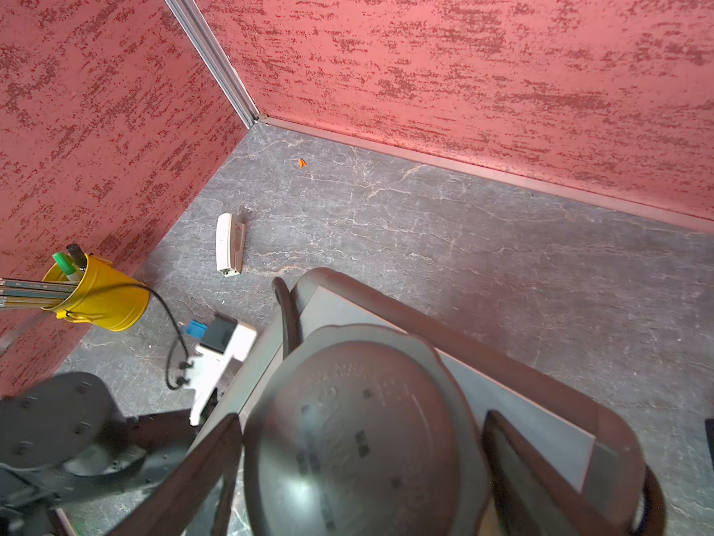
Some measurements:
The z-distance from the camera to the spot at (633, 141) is 362 mm.
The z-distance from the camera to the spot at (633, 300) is 363 mm.
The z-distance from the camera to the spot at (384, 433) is 80 mm.
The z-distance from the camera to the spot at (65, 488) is 221 mm.
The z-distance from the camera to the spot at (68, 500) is 235 mm.
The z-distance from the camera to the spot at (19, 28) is 423 mm.
